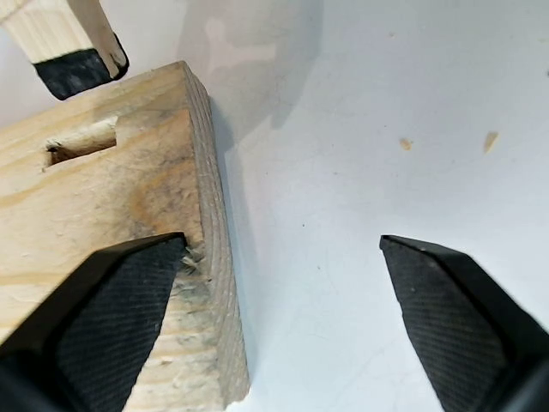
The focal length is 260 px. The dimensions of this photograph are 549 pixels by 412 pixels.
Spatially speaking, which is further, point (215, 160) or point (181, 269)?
point (215, 160)

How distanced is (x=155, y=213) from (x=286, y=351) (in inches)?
3.30

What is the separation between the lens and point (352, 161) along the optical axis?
0.125 metres

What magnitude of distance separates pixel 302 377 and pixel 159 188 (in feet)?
0.336

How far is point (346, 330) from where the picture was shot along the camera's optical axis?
117mm

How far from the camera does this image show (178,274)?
0.096 meters

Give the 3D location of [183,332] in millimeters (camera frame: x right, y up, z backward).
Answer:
(-36, -40, -96)

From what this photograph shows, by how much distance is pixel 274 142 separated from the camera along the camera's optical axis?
0.439ft

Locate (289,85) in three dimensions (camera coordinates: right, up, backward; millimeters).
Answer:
(5, 73, -136)

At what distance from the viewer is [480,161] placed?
4.46 inches

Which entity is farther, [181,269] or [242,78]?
[242,78]

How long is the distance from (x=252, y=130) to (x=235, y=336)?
0.101m

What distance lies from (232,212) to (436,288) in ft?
0.313

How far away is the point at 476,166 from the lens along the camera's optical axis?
0.114 metres

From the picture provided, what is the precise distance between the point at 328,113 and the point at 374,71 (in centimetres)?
2.9

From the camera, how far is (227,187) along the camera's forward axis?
0.445 feet

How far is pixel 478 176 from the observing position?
11.3 centimetres

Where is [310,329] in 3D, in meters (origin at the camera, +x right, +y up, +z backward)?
(0.014, -0.048, -0.120)

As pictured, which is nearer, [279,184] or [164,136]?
[164,136]

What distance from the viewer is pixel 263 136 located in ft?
0.444

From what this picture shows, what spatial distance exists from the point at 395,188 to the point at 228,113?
94mm
